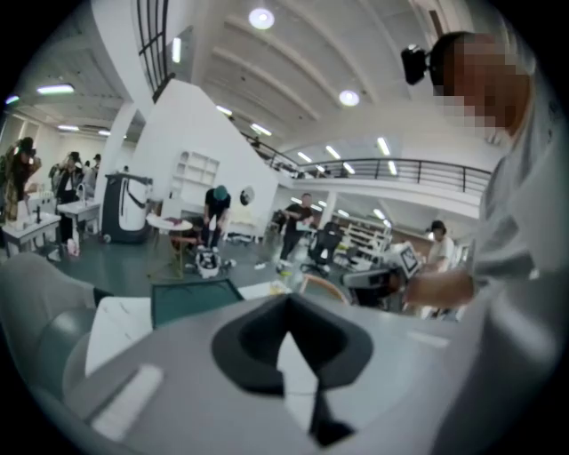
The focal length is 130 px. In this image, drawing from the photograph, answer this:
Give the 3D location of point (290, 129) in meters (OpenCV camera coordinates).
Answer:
(0.278, -5.580, 6.532)

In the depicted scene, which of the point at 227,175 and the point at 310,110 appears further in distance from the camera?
the point at 310,110

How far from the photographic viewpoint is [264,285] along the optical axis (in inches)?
22.41

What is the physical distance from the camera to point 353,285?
24.9 cm

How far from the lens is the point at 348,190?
3868 mm

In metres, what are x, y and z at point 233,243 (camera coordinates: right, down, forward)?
(-1.269, 0.360, 3.148)

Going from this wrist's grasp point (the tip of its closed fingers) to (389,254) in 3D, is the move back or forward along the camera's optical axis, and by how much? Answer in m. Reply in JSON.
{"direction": "forward", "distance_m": 0.154}

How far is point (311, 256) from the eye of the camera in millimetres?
2527

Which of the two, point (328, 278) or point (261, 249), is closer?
point (328, 278)

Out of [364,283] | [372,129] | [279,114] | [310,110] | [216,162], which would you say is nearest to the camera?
[364,283]

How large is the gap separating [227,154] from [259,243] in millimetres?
2527

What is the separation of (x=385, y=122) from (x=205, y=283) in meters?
5.88

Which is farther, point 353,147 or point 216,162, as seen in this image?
point 353,147

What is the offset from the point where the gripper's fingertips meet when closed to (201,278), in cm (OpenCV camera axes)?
(-106.0, 57.8, 135.7)

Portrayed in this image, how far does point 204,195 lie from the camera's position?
9.411 ft

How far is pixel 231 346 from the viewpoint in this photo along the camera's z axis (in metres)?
0.05

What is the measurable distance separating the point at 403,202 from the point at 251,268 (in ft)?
13.26

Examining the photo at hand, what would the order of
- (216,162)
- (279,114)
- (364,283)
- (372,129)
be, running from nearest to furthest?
(364,283)
(216,162)
(372,129)
(279,114)

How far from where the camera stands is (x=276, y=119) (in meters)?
5.97

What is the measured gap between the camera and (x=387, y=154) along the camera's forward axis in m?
4.97

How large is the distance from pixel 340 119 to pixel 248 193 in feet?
16.05

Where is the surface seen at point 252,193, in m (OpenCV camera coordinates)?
(-0.916, -0.996, 3.673)

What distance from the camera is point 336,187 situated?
13.699ft

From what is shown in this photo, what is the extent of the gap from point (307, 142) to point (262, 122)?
2996 mm

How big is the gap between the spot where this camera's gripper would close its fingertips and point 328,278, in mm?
3229

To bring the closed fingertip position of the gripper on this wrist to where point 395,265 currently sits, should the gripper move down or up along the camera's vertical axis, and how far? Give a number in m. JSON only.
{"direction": "down", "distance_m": 0.030}

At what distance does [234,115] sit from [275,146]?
118.98 inches
